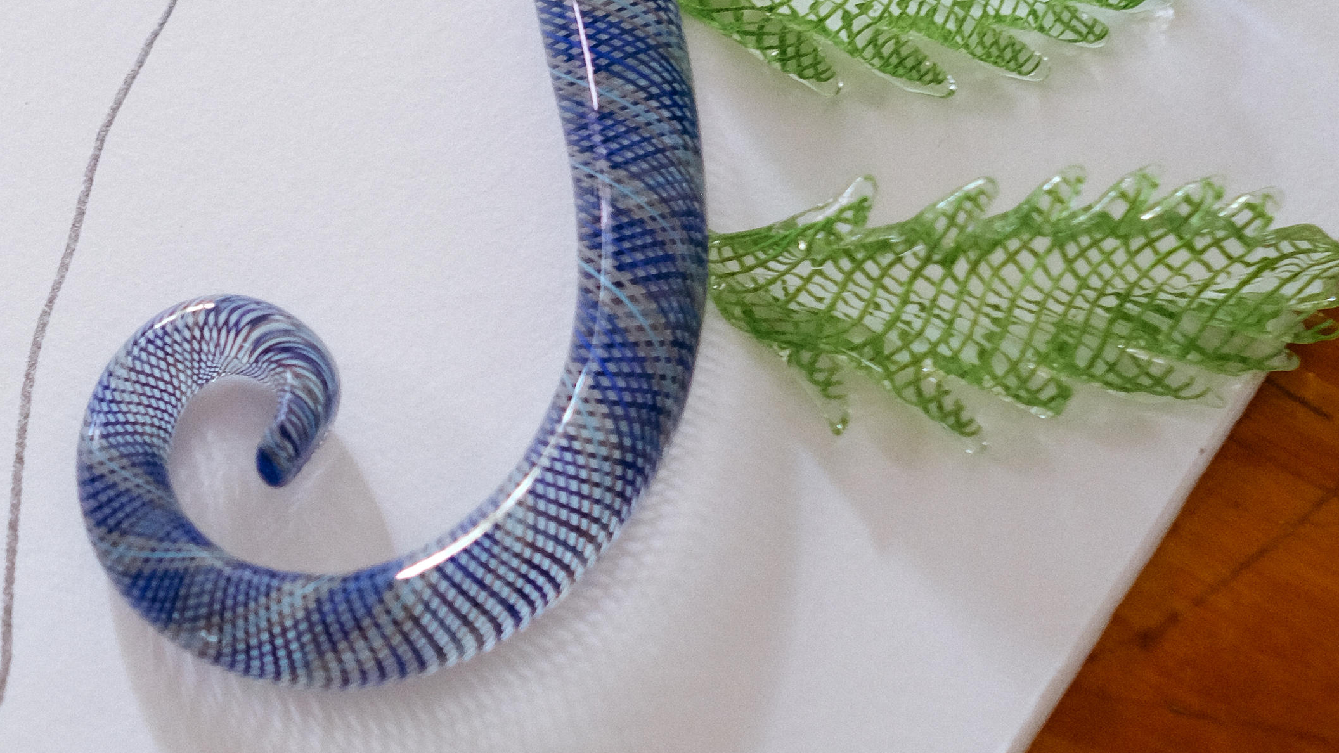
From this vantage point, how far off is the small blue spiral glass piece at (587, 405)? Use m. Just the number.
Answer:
0.489
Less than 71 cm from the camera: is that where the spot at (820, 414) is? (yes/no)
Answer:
Yes.
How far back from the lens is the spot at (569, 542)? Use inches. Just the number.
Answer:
19.1
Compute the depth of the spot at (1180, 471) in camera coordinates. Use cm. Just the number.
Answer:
49.3
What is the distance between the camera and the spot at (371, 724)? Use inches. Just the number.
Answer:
19.2
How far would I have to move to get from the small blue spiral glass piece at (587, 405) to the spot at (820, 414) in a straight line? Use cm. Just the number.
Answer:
3.2
